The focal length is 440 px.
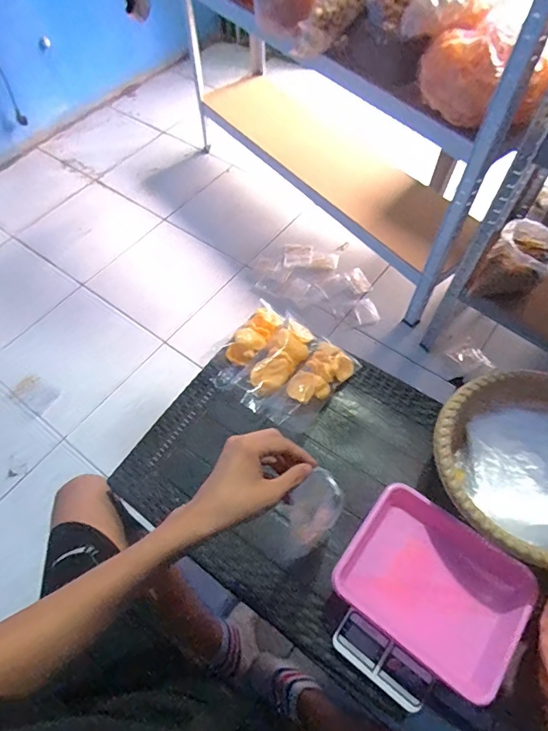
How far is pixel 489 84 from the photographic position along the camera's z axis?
833 millimetres

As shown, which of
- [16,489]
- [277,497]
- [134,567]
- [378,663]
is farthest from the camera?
[16,489]

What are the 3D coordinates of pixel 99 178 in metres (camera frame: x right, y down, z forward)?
(-0.737, -0.790, 1.872)

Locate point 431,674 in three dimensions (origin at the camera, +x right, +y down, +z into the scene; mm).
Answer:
(203, 398, 570)

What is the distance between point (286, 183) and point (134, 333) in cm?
106.6

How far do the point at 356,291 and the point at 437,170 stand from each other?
523 mm

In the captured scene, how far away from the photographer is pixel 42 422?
129.6 cm

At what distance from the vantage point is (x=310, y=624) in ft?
2.071

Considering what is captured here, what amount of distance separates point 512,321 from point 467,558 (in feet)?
2.352

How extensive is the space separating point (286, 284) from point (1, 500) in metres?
1.084

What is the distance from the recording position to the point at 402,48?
0.992 m

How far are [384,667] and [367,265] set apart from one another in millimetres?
1280

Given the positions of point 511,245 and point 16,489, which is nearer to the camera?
point 511,245

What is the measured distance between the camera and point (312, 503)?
2.275ft

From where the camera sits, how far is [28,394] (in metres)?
1.358

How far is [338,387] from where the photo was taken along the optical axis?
803 mm

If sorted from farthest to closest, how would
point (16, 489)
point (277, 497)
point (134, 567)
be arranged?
point (16, 489) → point (277, 497) → point (134, 567)

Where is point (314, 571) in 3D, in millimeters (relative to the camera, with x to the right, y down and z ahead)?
(60, 310, 665)

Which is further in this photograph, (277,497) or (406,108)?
(406,108)

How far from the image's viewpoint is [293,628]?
2.056 feet

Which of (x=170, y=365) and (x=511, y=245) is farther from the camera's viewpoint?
(x=170, y=365)

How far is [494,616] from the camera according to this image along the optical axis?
1.898ft

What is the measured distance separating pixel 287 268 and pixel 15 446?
1.033m
